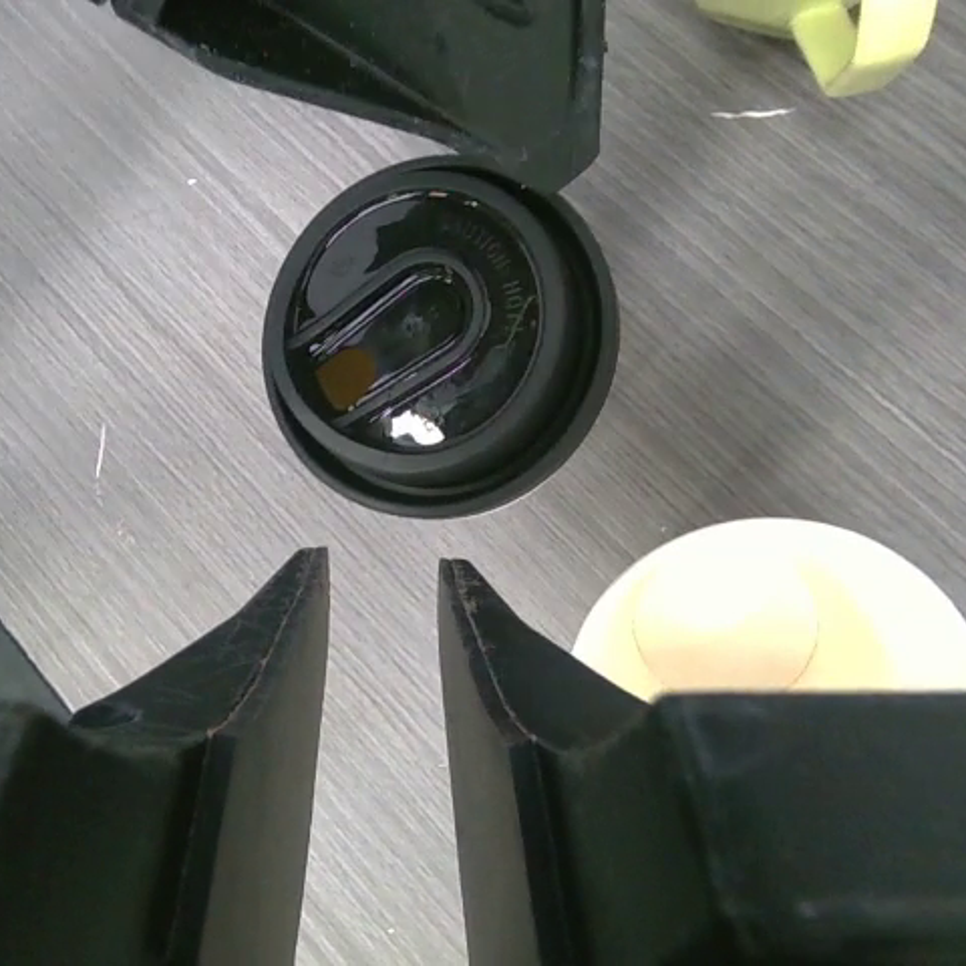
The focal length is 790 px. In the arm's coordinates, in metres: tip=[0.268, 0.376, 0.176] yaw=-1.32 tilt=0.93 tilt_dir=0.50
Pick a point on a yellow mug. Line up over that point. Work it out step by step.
Yellow mug: pixel (854, 55)
Going straight down, the gripper lands at: (515, 535)
Error right in the picture ≈ 0.094 m
Error up in the picture ≈ 0.118 m
Picture right, in the arm's axes = (cos(yaw), sin(yaw)) = (cos(-1.32), sin(-1.32)) = (0.248, -0.969)
Picture up, in the arm's axes = (-sin(yaw), cos(yaw)) = (0.969, 0.248)
Move = error right × picture right + error up × picture up = 0.094 × (0.248, -0.969) + 0.118 × (0.969, 0.248) = (0.138, -0.062) m
Goal = tip + move = (0.268, 0.376) + (0.138, -0.062) = (0.406, 0.314) m
Distance to move = √(0.138² + (-0.062)²) = 0.151 m
Lined up to begin with (within 0.02 m)? 0.151 ≥ 0.02, so no
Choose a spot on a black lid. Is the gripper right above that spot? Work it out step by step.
Black lid: pixel (441, 320)
Going straight down, the gripper lands at: (515, 535)
Error right in the picture ≈ 0.004 m
Error up in the picture ≈ 0.055 m
Picture right, in the arm's axes = (cos(yaw), sin(yaw)) = (cos(-1.32), sin(-1.32)) = (0.248, -0.969)
Picture up, in the arm's axes = (-sin(yaw), cos(yaw)) = (0.969, 0.248)
Move = error right × picture right + error up × picture up = 0.004 × (0.248, -0.969) + 0.055 × (0.969, 0.248) = (0.054, 0.010) m
Goal = tip + move = (0.268, 0.376) + (0.054, 0.010) = (0.322, 0.386) m
Distance to move = √(0.054² + 0.010²) = 0.055 m
Lined up (within 0.02 m)? 0.055 ≥ 0.02, so no
